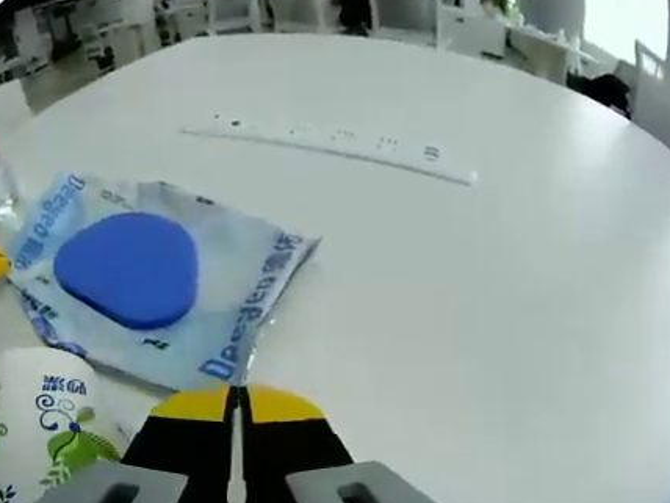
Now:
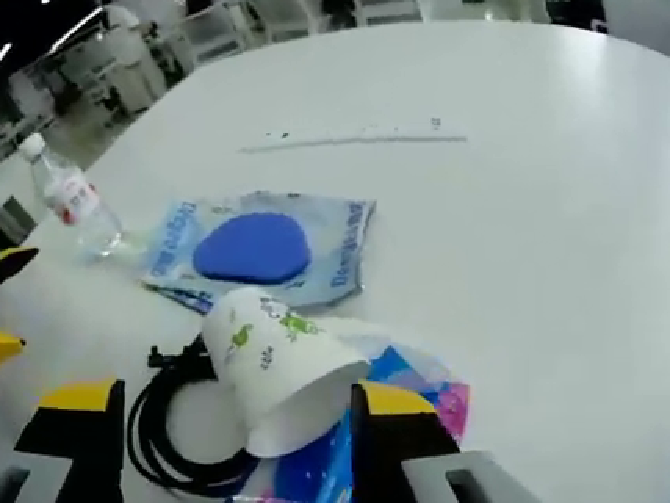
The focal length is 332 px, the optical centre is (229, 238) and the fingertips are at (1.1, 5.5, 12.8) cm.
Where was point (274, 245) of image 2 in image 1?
[153, 268]
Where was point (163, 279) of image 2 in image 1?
[20, 274]
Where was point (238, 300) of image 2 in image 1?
[14, 370]
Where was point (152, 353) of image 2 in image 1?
out of view
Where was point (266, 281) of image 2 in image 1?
[123, 320]
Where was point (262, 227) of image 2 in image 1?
[147, 237]
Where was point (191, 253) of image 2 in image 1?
[58, 248]
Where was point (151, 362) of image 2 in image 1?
out of view
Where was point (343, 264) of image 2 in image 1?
[234, 339]
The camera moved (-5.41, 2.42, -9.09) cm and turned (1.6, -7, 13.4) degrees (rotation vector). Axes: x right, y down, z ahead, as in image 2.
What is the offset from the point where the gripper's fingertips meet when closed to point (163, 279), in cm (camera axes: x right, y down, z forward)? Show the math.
Same point in image 1: (20, 274)
Lens distortion: too large to triangulate
Estimated depth ≈ 31.4 cm
Right of the camera ≈ -6.4 cm
Down from the camera ≈ 4.0 cm
From the fingertips = (right, down, depth) - fingertips = (-6.4, 4.0, 31.4) - (1.1, 5.5, 12.8) = (-7.5, -1.5, 18.6) cm
Would closing now pinch that exact spot? no
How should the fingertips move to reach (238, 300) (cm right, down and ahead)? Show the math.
Same point in image 1: (14, 370)
Lens distortion: too large to triangulate
Estimated depth ≈ 18.7 cm
Right of the camera = (x - centre x) × depth / focal length = (238 - 229) × 18.7 / 332 = 0.5 cm
Down from the camera = (y - centre y) × depth / focal length = (300 - 238) × 18.7 / 332 = 3.5 cm
From the fingertips = (right, down, depth) - fingertips = (0.5, 3.5, 18.7) - (1.1, 5.5, 12.8) = (-0.6, -2.0, 5.9) cm
Would closing now pinch that exact spot? no
